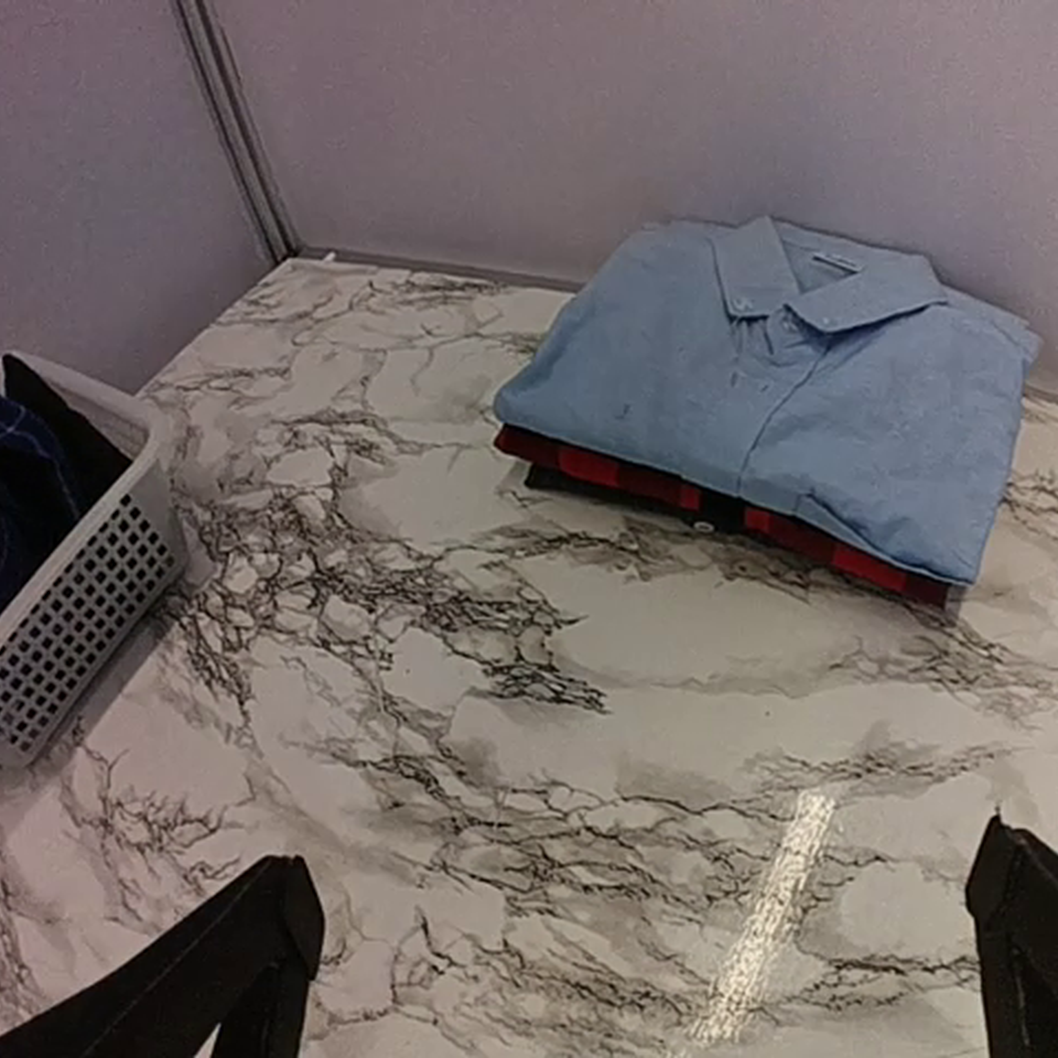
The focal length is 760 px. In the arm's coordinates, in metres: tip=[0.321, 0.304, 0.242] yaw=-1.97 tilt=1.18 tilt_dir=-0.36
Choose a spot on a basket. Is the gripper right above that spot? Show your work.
Basket: at (27, 673)
Going straight down, the gripper lands at: (684, 1017)
Offset right in the image ≈ -0.350 m
Offset up in the image ≈ 0.133 m
Image right, in the arm's axes = (cos(yaw), sin(yaw)) = (cos(-1.97), sin(-1.97)) = (-0.389, -0.921)
Image up, in the arm's axes = (-sin(yaw), cos(yaw)) = (0.921, -0.389)
Move = offset right × image right + offset up × image up = -0.350 × (-0.389, -0.921) + 0.133 × (0.921, -0.389) = (0.259, 0.271) m
Goal = tip + move = (0.321, 0.304) + (0.259, 0.271) = (0.580, 0.575) m
Length of the move = √(0.259² + 0.271²) = 0.375 m
Lined up (within 0.02 m)? 0.375 ≥ 0.02, so no
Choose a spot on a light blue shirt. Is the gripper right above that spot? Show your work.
Light blue shirt: at (781, 364)
Going straight down, the gripper lands at: (684, 1017)
Offset right in the image ≈ 0.074 m
Offset up in the image ≈ 0.309 m
Image right, in the arm's axes = (cos(yaw), sin(yaw)) = (cos(-1.97), sin(-1.97)) = (-0.389, -0.921)
Image up, in the arm's axes = (-sin(yaw), cos(yaw)) = (0.921, -0.389)
Move = offset right × image right + offset up × image up = 0.074 × (-0.389, -0.921) + 0.309 × (0.921, -0.389) = (0.256, -0.188) m
Goal = tip + move = (0.321, 0.304) + (0.256, -0.188) = (0.577, 0.116) m
Length of the move = √(0.256² + (-0.188)²) = 0.318 m
Lined up (within 0.02 m)? 0.318 ≥ 0.02, so no
